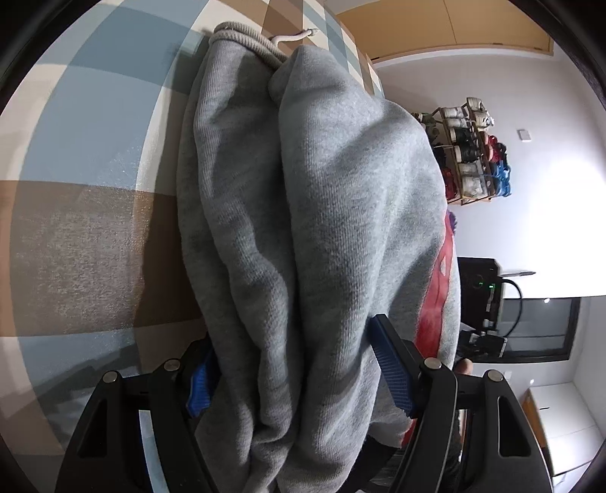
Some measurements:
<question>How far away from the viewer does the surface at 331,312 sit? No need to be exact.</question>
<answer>Around 9 centimetres.</answer>
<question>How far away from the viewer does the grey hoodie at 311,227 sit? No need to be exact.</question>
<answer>Around 9 centimetres.</answer>
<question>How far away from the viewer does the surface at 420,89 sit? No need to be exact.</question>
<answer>Around 128 centimetres.</answer>
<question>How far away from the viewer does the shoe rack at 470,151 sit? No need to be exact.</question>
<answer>Around 94 centimetres.</answer>
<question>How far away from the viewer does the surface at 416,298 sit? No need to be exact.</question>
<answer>Around 12 centimetres.</answer>
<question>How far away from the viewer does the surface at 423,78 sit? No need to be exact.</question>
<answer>Around 124 centimetres.</answer>
